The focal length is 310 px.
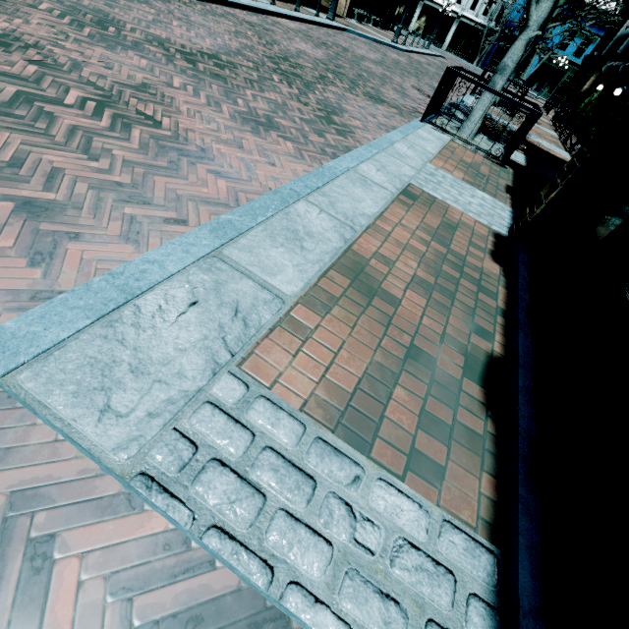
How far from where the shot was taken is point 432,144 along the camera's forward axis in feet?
19.6

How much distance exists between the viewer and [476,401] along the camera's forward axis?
202cm

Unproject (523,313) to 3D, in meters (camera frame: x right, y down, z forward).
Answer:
(1.84, -0.01, 2.77)

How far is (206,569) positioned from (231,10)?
13387mm

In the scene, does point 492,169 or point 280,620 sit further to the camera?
point 492,169

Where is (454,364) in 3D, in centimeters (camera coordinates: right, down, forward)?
(98, 35, 219)

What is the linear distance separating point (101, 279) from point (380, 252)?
2.13 metres

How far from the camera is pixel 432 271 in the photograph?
2926mm

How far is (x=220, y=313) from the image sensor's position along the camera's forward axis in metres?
1.81

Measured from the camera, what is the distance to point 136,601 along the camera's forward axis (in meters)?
1.08

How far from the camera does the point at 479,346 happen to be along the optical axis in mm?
2412

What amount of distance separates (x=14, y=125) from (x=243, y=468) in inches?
131

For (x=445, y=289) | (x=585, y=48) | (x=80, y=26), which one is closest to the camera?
(x=445, y=289)

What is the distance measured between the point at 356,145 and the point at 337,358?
427 cm

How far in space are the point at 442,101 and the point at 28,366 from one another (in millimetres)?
9890

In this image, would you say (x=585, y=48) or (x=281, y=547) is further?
(x=585, y=48)

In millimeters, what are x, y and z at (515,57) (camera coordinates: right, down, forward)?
(4027, -5149, 6301)

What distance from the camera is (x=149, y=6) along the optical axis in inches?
262

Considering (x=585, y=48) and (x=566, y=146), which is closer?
(x=566, y=146)

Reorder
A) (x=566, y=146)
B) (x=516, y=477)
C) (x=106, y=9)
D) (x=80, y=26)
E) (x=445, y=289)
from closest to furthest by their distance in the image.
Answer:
(x=516, y=477) < (x=445, y=289) < (x=80, y=26) < (x=106, y=9) < (x=566, y=146)

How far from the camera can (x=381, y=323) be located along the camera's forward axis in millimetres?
2227

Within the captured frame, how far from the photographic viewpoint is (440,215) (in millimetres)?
3863

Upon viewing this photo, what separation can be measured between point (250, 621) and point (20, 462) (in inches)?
41.7
